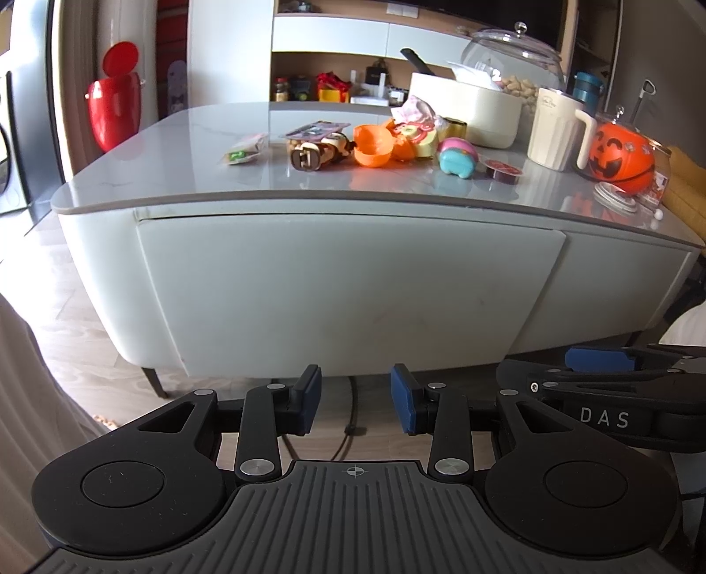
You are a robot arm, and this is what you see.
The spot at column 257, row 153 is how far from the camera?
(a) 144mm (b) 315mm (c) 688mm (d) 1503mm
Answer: b
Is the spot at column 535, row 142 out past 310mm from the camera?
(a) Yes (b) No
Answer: a
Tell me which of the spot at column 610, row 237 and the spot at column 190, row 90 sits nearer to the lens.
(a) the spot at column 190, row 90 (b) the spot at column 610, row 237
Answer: b
